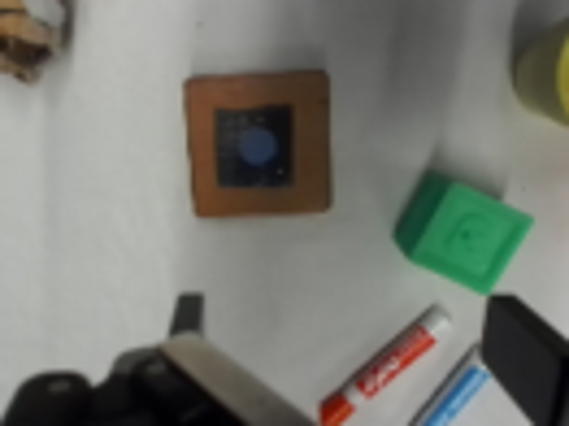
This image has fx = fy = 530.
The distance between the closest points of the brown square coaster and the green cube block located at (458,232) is 5 centimetres.
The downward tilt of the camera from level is 79 degrees.
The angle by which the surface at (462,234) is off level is 2 degrees.
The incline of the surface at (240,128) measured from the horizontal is 1 degree.
